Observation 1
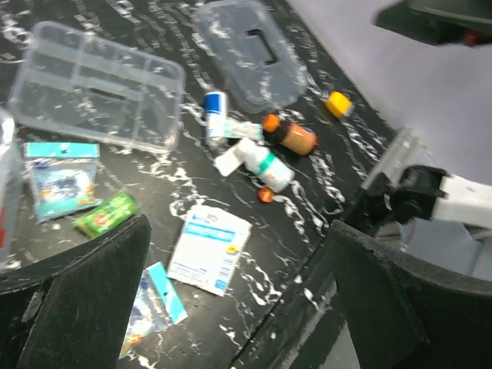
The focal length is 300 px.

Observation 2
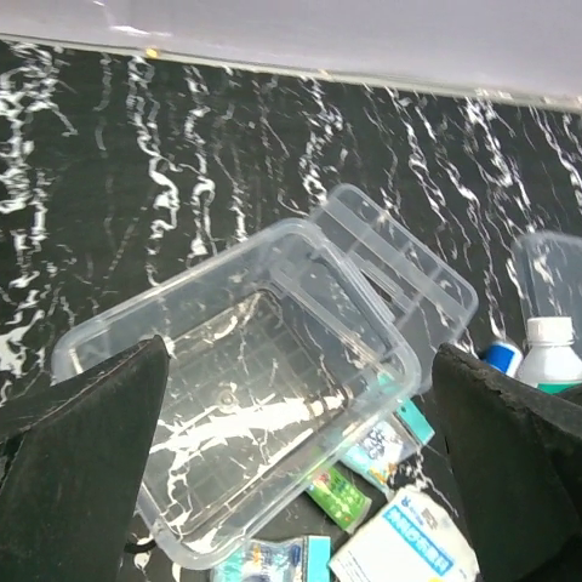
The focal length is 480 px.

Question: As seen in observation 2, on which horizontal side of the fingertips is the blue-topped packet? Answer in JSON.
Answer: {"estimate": "right"}

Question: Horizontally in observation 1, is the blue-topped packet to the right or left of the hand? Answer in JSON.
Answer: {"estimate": "left"}

